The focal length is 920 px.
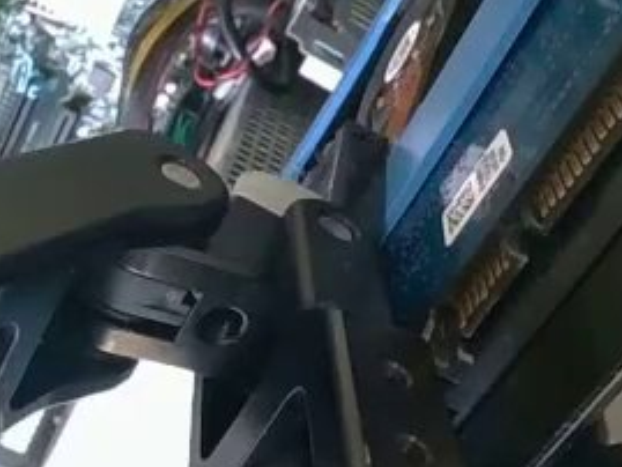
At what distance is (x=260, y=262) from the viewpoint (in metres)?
0.115

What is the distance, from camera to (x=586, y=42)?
0.353 feet

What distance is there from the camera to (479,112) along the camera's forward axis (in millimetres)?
128

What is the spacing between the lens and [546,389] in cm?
10.4

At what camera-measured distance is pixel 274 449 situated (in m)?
0.094

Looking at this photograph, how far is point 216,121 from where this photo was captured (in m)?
0.409

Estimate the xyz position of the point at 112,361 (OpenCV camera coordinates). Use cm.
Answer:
(-2.3, 1.5, 11.0)

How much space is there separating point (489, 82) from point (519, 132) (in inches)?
0.62

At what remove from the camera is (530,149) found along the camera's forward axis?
11.0 cm

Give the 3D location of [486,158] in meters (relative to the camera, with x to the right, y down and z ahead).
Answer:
(0.024, -0.010, 0.121)

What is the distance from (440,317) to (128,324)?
3.8 cm

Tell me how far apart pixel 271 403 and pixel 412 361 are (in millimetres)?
16

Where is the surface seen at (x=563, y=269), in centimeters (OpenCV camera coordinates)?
(2.9, 0.4, 10.2)

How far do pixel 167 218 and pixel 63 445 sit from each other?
39.6cm

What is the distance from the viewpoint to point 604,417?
10.7cm

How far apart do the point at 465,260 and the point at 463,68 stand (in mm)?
34

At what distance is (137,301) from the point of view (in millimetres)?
108

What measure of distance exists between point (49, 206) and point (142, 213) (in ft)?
0.033
